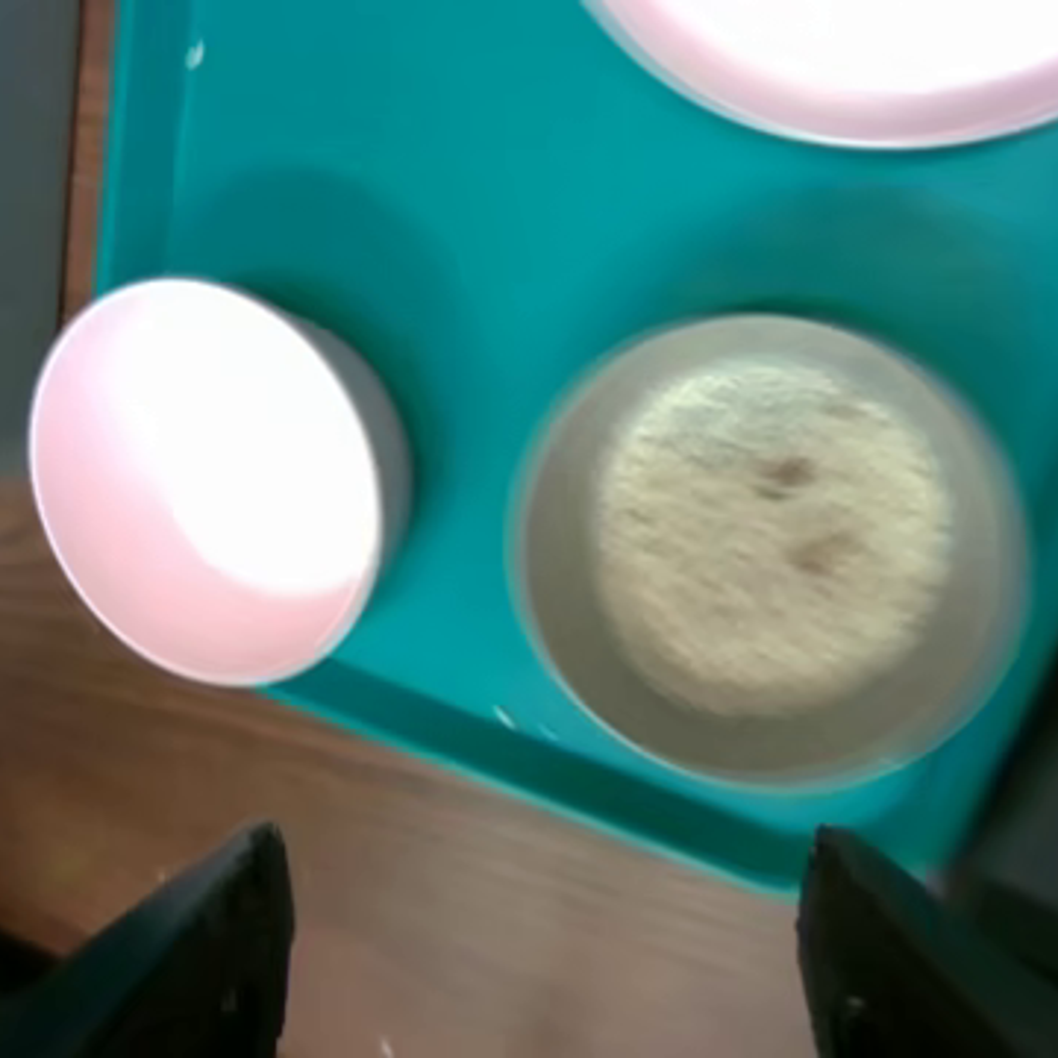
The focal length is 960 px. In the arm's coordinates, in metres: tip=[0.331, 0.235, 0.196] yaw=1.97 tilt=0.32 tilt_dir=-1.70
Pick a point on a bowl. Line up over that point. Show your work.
Bowl: at (218, 465)
Spot straight below the gripper: (730, 482)
Error right in the image ≈ -0.161 m
Error up in the image ≈ -0.004 m
Image right, in the arm's axes = (cos(yaw), sin(yaw)) = (cos(1.97), sin(1.97)) = (-0.389, 0.921)
Image up, in the arm's axes = (-sin(yaw), cos(yaw)) = (-0.921, -0.389)
Move = error right * image right + error up * image up = -0.161 * (-0.389, 0.921) + (-0.004) * (-0.921, -0.389) = (0.066, -0.147) m
Goal = tip + move = (0.331, 0.235) + (0.066, -0.147) = (0.397, 0.088) m
Distance to move = sqrt(0.066^2 + (-0.147)^2) = 0.161 m
Lined up already (within 0.02 m)? 0.161 >= 0.02, so no
